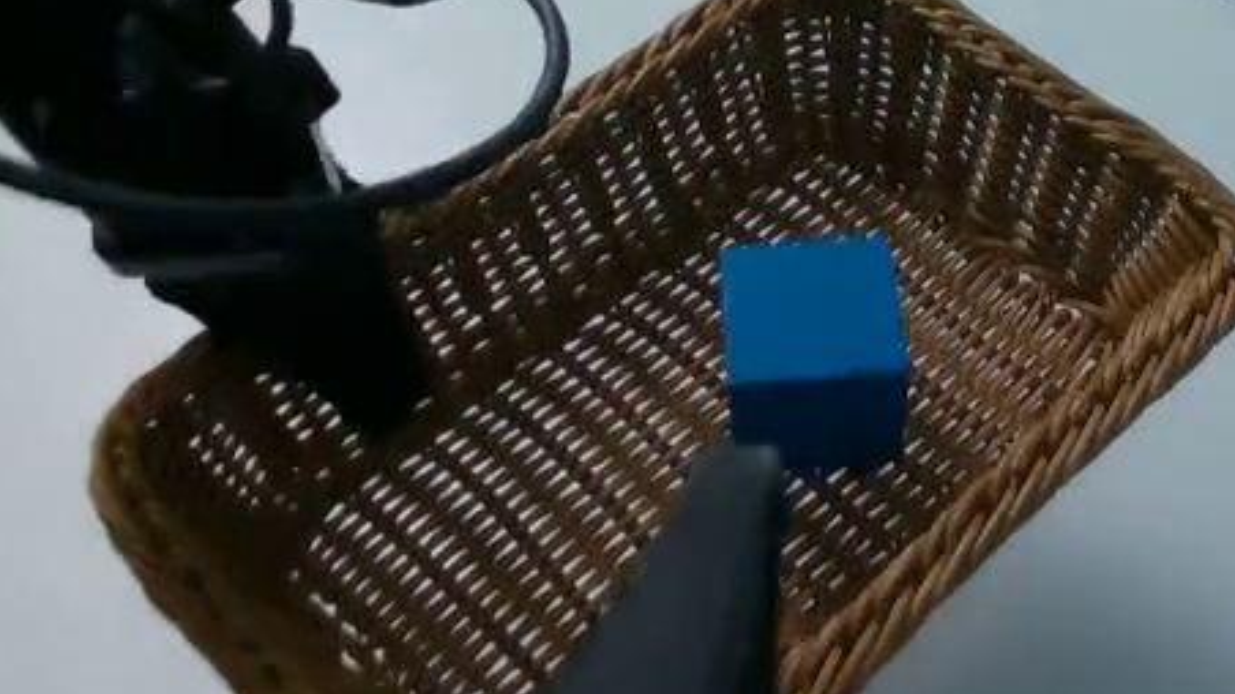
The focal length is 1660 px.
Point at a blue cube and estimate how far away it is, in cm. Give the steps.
Position in the image: (812, 307)
Edges: (811, 241), (822, 467)
Size in pixels = sqrt((822 - 811)^2 + (467 - 241)^2) = 226 px
Real size: about 6.6 cm
Depth = focal length * real size / size in pixels = 1660 * 6.6 / 226 = 48.5 cm
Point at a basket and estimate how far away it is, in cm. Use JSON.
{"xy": [413, 577], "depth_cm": 50.7}
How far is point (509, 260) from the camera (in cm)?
55.5
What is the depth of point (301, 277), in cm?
44.3
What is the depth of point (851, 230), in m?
0.621
